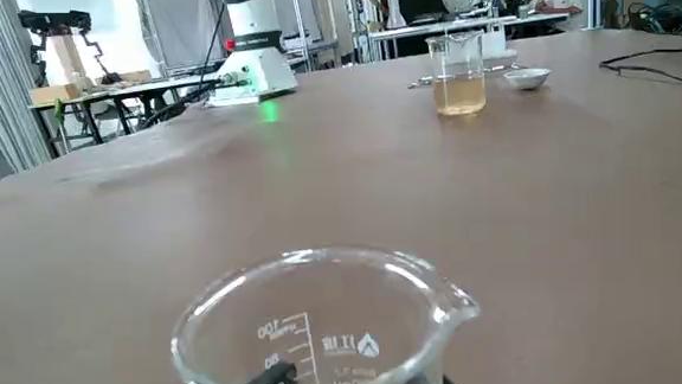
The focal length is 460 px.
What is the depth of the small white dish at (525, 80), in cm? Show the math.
Physical size: about 5.9 cm
Edge pixels: (506, 79), (546, 79)
Size in the image = 546 - 506 = 40 px
Depth = focal length * physical size / size in the image = 460 * 5.9 / 40 = 67.8 cm
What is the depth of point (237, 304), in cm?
12.4
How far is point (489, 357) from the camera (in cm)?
18.3
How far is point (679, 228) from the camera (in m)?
0.25
